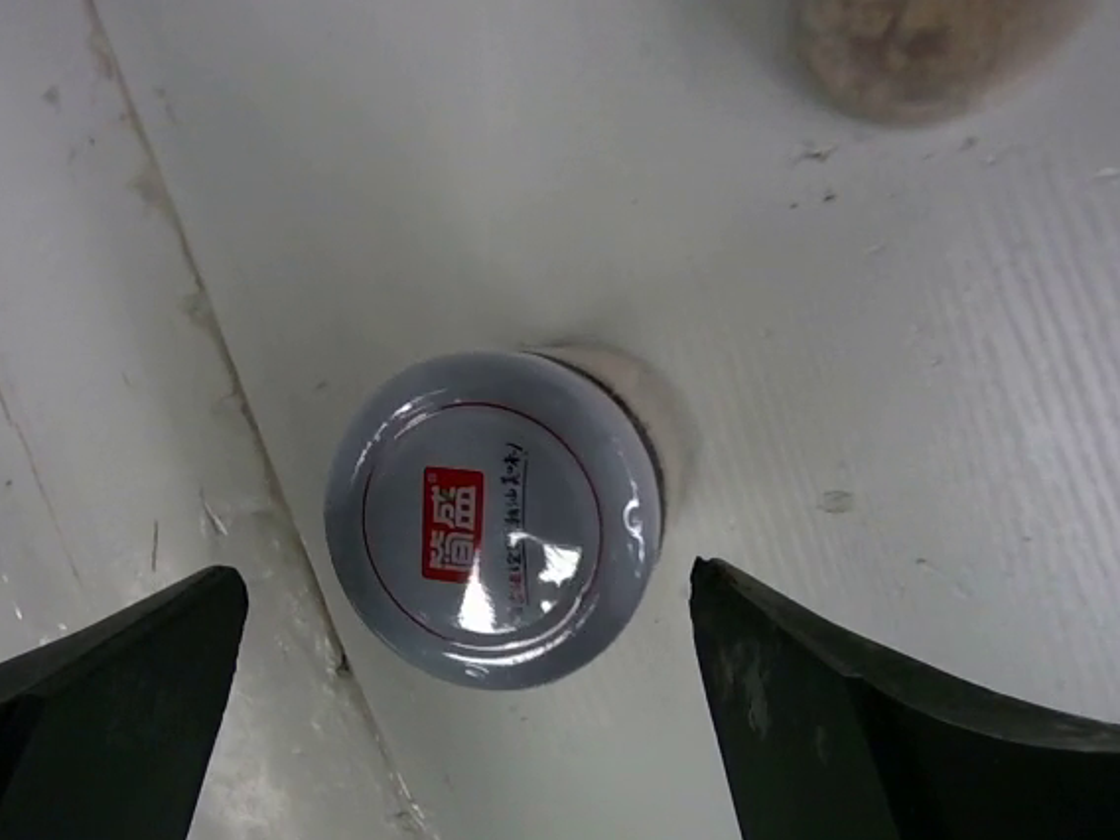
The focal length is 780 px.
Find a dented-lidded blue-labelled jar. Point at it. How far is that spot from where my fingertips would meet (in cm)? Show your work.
Where the fingertips would meet: pixel (465, 580), depth ≈ 14.9 cm
Dented-lidded blue-labelled jar: pixel (495, 507), depth ≈ 13.4 cm
Forward = object depth - fingertip depth = 13.4 - 14.9 = -1.5 cm
Right of the fingertips ≈ 0.6 cm
Down from the fingertips ≈ -1.4 cm
Distance = √(forward² + right² + down²) = √((-1.5)² + 0.6² + (-1.4)²) = 2.1 cm
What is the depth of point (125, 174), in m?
0.25
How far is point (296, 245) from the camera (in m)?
0.24
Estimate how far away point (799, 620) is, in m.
0.11
